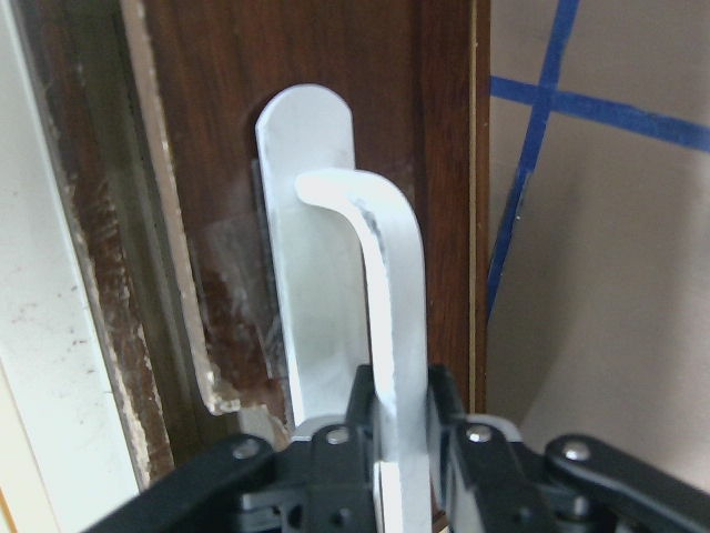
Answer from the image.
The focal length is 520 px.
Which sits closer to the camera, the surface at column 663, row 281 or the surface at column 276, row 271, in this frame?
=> the surface at column 276, row 271
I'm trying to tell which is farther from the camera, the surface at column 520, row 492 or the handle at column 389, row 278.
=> the handle at column 389, row 278
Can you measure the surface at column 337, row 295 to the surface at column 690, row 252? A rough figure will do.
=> roughly 17 cm
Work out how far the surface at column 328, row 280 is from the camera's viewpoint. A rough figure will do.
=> roughly 14 cm
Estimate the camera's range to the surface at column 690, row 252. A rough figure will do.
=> roughly 22 cm
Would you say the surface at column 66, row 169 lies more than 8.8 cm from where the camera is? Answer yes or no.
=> yes
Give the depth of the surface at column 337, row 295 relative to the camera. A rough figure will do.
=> roughly 14 cm
